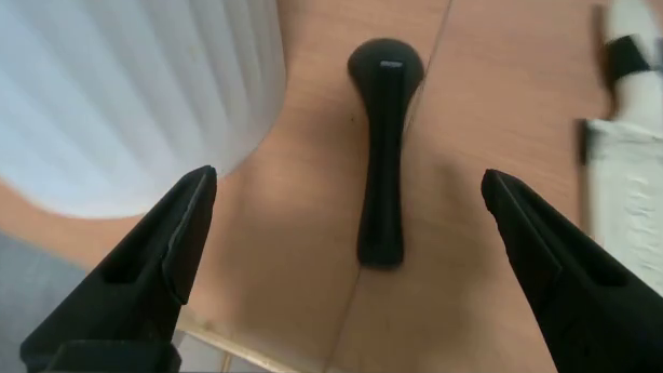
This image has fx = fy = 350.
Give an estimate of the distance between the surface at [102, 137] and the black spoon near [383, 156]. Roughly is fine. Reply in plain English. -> From the surface at [102, 137] to the black spoon near [383, 156] it is 12 centimetres.
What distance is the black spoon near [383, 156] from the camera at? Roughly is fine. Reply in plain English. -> In this image, the depth of the black spoon near [383, 156] is roughly 17 centimetres.
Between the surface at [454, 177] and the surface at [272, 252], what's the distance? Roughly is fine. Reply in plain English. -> A straight line from the surface at [454, 177] to the surface at [272, 252] would be 10 centimetres long.
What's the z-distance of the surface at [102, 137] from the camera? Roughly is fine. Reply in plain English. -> From where the picture was taken, the surface at [102, 137] is about 12 centimetres away.
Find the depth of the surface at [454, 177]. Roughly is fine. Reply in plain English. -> The estimated depth of the surface at [454, 177] from the camera is 19 centimetres.
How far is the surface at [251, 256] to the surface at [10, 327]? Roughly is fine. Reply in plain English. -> Measured point to point, the surface at [251, 256] and the surface at [10, 327] are 105 centimetres apart.
